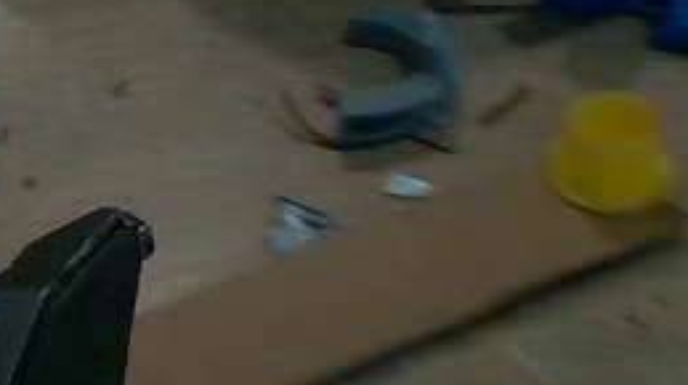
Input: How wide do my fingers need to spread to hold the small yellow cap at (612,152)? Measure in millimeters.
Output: approx. 32 mm
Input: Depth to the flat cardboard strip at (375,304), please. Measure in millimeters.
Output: approx. 243 mm
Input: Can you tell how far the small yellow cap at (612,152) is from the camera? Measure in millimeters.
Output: approx. 283 mm
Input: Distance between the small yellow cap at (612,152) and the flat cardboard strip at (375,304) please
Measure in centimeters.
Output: approx. 8.0 cm
